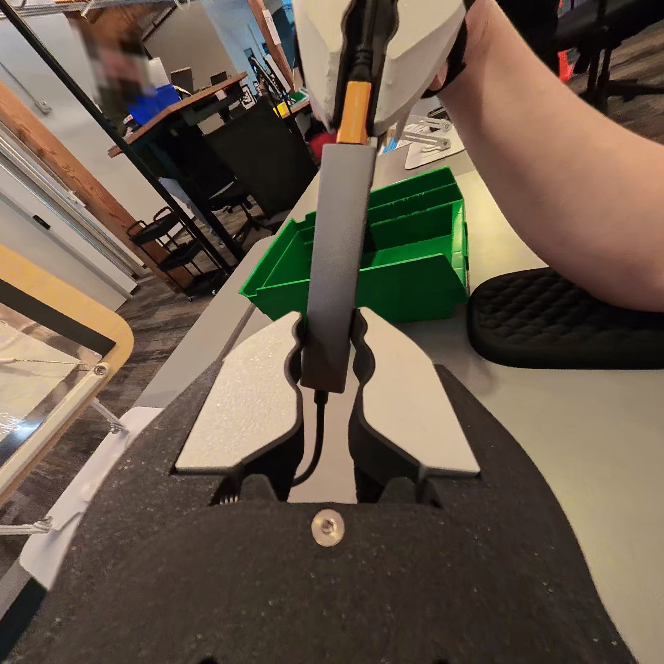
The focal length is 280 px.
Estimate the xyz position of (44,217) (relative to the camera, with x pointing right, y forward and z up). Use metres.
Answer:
(-3.117, 3.023, 1.248)

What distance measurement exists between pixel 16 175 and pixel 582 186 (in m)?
5.16

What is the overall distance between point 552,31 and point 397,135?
2.03 meters

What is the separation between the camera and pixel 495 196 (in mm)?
243

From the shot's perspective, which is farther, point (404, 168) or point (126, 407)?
point (126, 407)

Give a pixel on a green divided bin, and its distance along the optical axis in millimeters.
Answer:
(402, 287), 315 millimeters

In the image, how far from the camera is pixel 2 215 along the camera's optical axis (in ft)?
9.19

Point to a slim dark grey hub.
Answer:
(338, 244)

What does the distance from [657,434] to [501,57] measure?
284 millimetres

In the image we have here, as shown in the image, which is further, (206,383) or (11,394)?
(11,394)

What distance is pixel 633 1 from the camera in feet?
4.08

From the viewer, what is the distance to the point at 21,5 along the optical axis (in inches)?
122.43

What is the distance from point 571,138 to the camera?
0.639 ft

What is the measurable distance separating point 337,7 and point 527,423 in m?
0.29

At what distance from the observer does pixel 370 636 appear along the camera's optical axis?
0.126ft

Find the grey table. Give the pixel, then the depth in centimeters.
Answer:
(538, 431), 22.9 centimeters

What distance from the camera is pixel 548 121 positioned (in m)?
0.20

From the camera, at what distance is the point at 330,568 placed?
4.4cm

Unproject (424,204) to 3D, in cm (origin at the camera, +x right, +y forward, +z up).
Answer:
(14.4, 43.1, 19.8)
